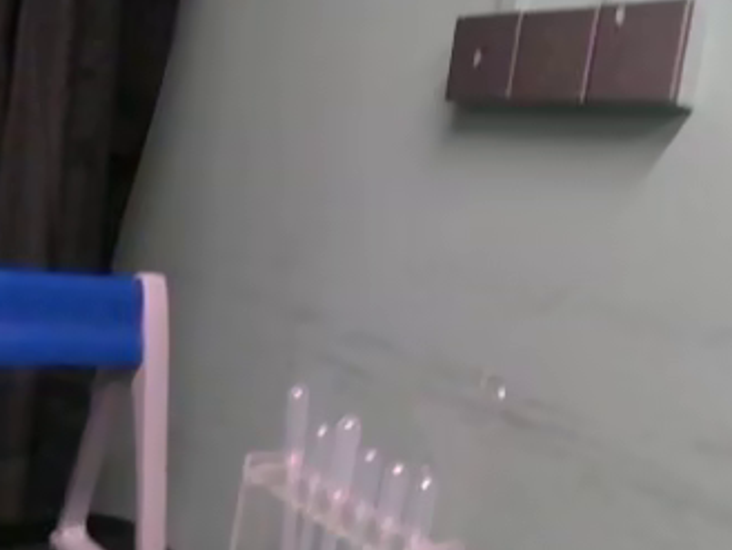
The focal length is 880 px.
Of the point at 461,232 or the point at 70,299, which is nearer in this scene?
the point at 70,299

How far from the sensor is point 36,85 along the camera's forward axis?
94.1 cm

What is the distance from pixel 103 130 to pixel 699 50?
63.4cm

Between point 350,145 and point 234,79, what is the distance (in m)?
0.300

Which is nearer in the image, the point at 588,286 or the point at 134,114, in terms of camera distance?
the point at 588,286

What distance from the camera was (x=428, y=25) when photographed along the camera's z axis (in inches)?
40.13

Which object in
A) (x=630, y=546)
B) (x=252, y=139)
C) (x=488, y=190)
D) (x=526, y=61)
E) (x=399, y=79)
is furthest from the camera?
(x=252, y=139)

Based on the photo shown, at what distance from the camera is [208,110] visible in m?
1.356

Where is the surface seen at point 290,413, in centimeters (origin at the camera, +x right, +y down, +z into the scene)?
(-4.9, 8.8, 55.4)

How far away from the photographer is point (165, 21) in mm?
1285

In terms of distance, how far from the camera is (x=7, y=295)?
0.625 metres

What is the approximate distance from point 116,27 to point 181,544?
77.5cm

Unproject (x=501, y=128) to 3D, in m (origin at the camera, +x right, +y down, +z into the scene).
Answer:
(0.141, -0.153, 0.929)

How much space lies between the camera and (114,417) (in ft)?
2.513

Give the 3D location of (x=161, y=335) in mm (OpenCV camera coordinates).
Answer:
(-169, 49, 714)

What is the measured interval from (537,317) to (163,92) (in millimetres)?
849

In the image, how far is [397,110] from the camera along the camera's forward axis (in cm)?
104.6

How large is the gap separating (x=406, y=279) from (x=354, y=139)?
203mm

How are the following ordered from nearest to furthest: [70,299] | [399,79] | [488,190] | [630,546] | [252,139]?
[70,299] → [630,546] → [488,190] → [399,79] → [252,139]

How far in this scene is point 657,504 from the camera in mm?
764

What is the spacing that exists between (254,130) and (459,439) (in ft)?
1.855

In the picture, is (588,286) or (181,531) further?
(181,531)

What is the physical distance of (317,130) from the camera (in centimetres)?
115.6
